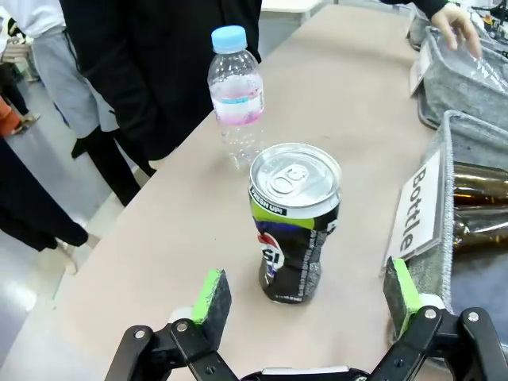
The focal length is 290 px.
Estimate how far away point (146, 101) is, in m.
0.488
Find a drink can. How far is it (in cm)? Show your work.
Position in the image: (295, 178)
Opposite edges: (255, 222), (336, 225)
Apparent size = sqrt((336 - 255)^2 + (225 - 222)^2) = 81 px
Physical size: about 4.9 cm
Depth = focal length * physical size / apparent size = 290 * 4.9 / 81 = 17.5 cm
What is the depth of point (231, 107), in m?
0.275
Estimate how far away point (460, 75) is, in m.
0.295
